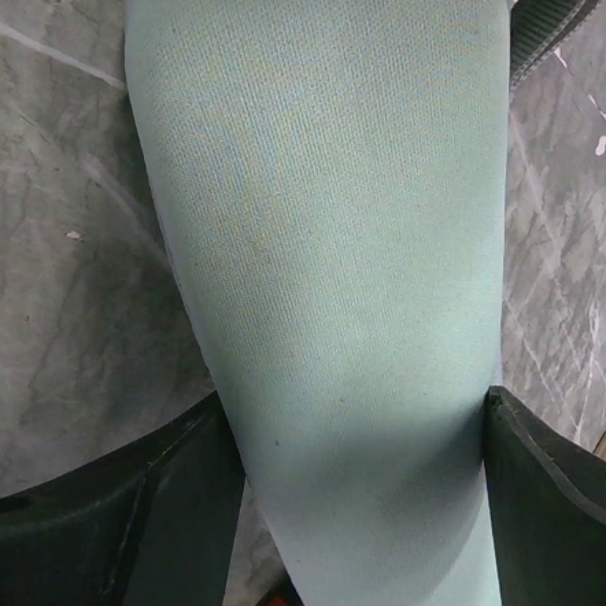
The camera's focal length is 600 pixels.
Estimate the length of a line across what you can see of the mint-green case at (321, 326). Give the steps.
Physical size ≈ 6.2 cm
Edges: (192, 326), (499, 326)
Size in pixels = 499 - 192 = 307 px
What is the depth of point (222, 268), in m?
0.100
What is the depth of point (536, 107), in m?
0.193
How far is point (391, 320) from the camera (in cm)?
11.0
